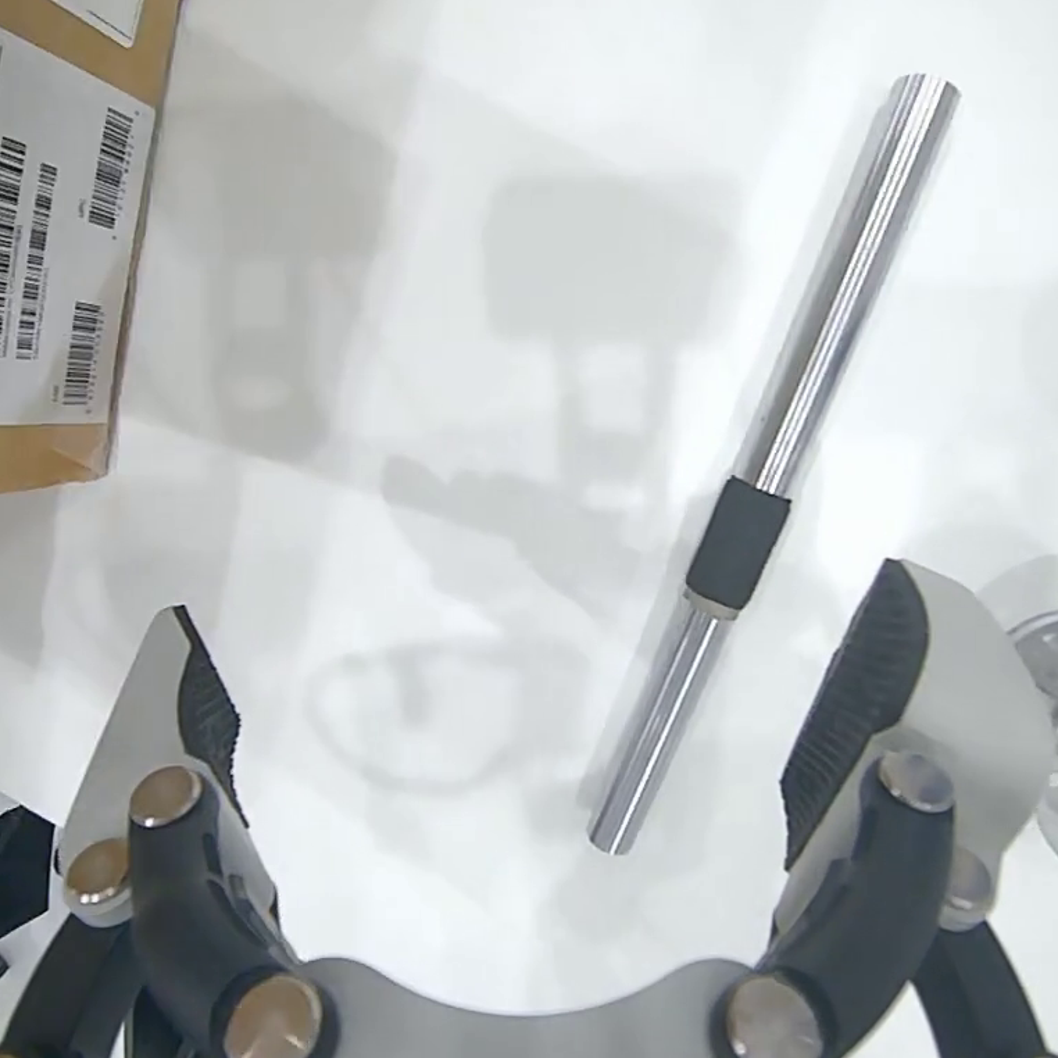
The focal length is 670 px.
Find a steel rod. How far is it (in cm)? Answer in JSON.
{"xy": [779, 425], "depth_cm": 17.5}
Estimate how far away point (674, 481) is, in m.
0.19
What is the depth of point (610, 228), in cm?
18.1
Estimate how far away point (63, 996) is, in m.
0.07
